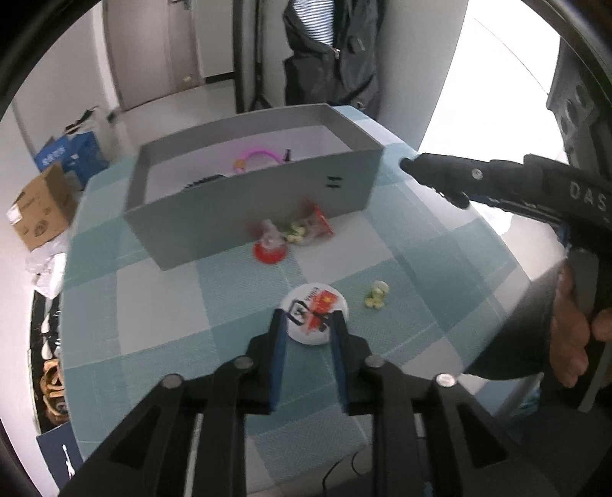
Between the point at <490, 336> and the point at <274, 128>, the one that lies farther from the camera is the point at <274, 128>.
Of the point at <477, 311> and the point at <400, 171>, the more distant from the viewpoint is the point at <400, 171>.
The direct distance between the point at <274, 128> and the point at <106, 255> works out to 199 mm.
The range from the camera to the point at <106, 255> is 156 mm.
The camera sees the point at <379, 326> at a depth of 144 mm.
